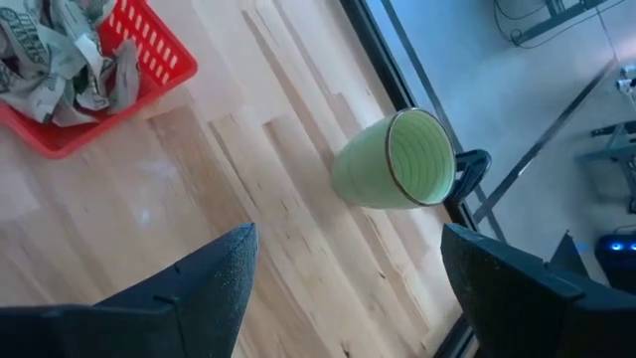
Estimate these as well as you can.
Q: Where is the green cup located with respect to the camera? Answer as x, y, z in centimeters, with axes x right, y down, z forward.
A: [10.2, -1.7, 32.8]
